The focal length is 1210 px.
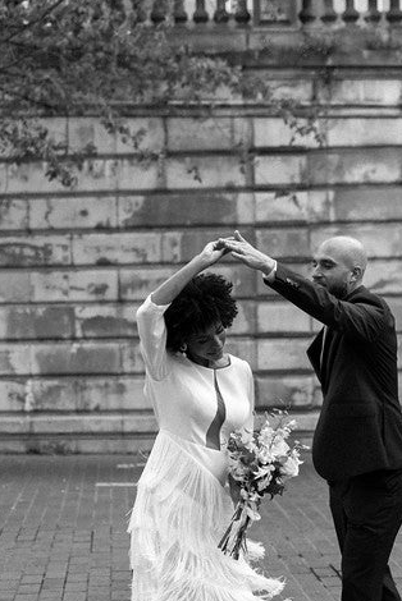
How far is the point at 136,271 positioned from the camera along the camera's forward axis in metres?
15.1

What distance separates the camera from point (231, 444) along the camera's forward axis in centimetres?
481

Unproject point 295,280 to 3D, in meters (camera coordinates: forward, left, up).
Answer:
(4.66, -0.36, 0.08)

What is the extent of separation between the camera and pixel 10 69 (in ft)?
41.7

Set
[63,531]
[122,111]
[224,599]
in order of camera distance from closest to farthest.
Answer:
[224,599], [63,531], [122,111]

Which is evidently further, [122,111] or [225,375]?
[122,111]

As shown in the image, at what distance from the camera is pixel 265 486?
4.78 metres

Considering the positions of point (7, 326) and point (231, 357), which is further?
point (7, 326)

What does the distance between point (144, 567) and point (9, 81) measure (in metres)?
8.96

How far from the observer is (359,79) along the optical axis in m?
15.2

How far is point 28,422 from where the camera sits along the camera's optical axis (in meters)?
15.0

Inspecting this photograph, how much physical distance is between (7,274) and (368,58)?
17.2 feet

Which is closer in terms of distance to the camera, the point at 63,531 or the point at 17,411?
the point at 63,531

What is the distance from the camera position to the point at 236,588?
4.80 m

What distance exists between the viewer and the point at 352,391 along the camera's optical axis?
5.12m

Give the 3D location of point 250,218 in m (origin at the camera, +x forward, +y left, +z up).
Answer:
(15.12, -0.61, 1.03)

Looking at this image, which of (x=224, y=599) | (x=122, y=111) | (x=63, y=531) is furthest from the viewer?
(x=122, y=111)

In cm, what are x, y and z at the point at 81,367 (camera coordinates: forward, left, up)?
(1504, 148, -83)

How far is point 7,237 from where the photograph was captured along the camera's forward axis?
15087 mm

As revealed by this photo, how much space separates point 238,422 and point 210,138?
10520 millimetres

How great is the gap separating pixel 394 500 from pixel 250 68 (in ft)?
35.4

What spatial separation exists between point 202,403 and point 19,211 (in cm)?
1063

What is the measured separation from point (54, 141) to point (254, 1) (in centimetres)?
310
